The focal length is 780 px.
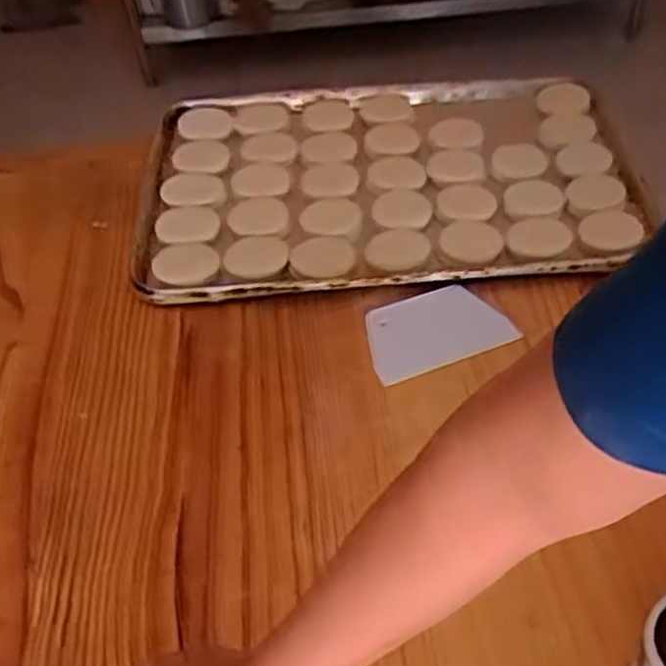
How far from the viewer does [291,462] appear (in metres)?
0.767

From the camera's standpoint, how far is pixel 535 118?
106.2cm

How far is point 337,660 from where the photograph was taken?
44.8 cm

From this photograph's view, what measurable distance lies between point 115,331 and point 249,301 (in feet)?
0.507

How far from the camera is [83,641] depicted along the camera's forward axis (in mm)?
652

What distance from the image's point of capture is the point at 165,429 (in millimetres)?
815

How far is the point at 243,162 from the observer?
3.545 ft

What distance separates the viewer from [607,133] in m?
1.015

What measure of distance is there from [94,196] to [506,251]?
518 millimetres

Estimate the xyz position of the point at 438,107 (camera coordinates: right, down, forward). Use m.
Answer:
(0.149, -0.309, 1.119)

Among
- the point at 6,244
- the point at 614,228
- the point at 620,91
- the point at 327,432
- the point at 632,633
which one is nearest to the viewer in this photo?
the point at 632,633

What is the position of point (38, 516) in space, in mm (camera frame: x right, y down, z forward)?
(-276, 174, 748)

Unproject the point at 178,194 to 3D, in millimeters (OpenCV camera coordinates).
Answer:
(-192, -171, 1032)

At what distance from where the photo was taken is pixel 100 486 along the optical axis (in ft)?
2.532

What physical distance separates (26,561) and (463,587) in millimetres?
463

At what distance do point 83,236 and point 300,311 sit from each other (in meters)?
0.307

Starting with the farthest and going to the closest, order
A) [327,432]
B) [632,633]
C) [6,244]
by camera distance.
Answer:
[6,244]
[327,432]
[632,633]

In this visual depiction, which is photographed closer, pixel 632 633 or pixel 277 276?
pixel 632 633

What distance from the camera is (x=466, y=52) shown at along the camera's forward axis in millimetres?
2077

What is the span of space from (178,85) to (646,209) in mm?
1651

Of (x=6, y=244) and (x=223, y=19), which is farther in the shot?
(x=223, y=19)

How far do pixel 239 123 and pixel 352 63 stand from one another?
1101 mm

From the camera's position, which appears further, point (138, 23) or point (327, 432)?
point (138, 23)
